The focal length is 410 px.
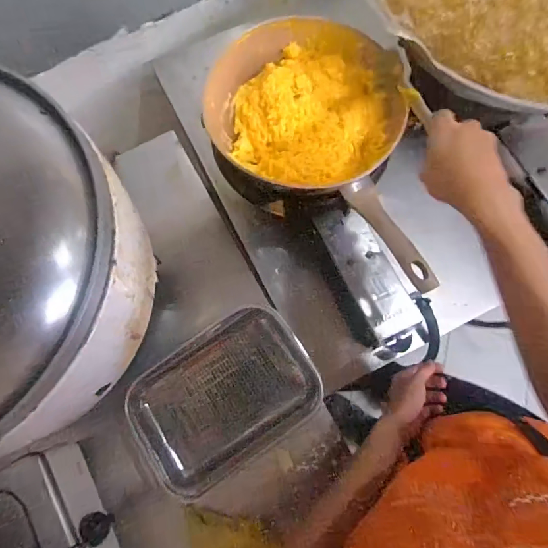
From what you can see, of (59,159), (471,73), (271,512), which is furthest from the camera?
(271,512)

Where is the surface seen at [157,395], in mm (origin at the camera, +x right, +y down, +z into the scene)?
(-192, 200, 675)

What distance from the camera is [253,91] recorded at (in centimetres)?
65.7

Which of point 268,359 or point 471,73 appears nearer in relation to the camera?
point 471,73

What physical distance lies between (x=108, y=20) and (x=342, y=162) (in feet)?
1.875

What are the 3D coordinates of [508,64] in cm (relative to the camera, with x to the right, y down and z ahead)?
(32.7, -29.3, 57.1)

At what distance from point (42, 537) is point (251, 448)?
307mm

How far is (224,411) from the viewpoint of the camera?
68.9 centimetres

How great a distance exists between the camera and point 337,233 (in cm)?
66.1

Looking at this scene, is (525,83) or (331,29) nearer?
(525,83)

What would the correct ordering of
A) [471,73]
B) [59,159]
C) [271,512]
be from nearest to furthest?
[59,159] < [471,73] < [271,512]

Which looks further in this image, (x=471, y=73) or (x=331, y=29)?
(x=331, y=29)

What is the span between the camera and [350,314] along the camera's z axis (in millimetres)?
674

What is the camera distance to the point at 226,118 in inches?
26.51

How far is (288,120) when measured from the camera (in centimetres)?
63.9

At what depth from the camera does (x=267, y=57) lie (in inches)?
26.07

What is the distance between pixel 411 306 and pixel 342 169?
24.4cm

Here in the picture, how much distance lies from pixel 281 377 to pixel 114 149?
662mm

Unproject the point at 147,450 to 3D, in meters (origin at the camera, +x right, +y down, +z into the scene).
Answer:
(-0.199, 0.280, 0.647)

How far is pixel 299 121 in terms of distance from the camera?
64.1cm

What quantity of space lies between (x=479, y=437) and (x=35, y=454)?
0.607 metres

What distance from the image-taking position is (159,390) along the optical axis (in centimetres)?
67.8

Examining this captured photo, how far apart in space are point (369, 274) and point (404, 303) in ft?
0.236
